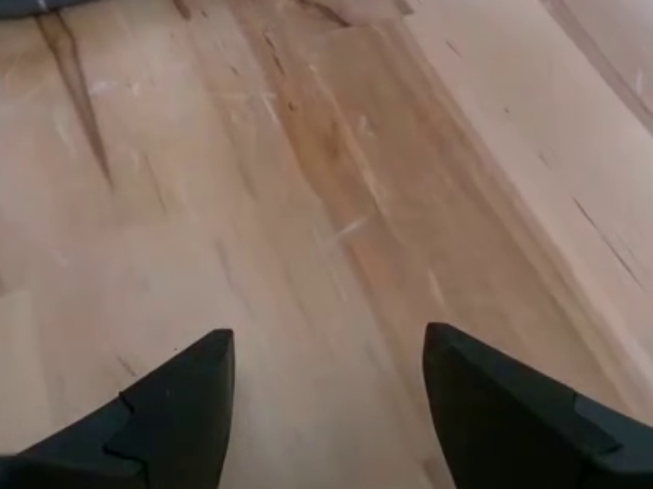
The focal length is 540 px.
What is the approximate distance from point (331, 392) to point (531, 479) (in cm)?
5.2

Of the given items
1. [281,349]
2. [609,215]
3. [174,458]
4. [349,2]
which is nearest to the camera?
[174,458]

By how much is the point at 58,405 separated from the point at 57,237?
4.2 cm

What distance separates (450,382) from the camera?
3.82 inches

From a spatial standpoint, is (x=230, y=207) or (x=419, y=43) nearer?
(x=230, y=207)

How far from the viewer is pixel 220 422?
0.087 m

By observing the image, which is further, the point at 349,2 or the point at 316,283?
the point at 349,2

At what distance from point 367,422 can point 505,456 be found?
4.1 centimetres

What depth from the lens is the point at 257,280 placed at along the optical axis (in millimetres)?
128

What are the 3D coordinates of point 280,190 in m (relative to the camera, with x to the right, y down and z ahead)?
(-0.013, -0.014, 0.141)

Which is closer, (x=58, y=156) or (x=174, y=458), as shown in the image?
(x=174, y=458)

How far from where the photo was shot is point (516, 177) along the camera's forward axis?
0.499 ft

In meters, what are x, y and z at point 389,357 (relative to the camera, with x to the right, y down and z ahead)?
(0.014, 0.026, 0.122)

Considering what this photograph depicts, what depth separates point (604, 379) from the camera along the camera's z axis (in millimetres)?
126

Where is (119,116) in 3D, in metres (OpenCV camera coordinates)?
(-0.059, -0.036, 0.148)

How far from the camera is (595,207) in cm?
15.0

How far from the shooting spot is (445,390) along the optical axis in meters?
0.100

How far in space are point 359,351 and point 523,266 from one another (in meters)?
0.048

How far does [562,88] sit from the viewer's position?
0.171 meters

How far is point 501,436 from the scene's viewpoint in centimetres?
7.9

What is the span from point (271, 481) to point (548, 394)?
5.8 centimetres

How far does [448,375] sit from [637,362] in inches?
2.32

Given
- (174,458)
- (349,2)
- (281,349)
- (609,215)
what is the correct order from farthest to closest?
(349,2), (609,215), (281,349), (174,458)
